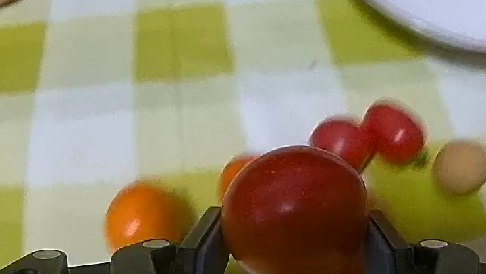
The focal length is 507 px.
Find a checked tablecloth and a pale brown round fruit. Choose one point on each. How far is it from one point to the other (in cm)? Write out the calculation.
Checked tablecloth: pixel (83, 81), depth ≈ 25.8 cm
Pale brown round fruit: pixel (464, 167), depth ≈ 22.9 cm
Gap across the image ≈ 19.9 cm
Depth gap = 25.8 − 22.9 = 2.9 cm
Distance = √(gap across the image² + depth gap²) = √(19.9² + 2.9²) = 20.1 cm
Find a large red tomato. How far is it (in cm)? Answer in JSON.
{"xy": [294, 214], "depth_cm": 12.5}
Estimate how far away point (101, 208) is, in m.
0.217
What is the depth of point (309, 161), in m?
0.133
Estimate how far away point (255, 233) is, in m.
0.127
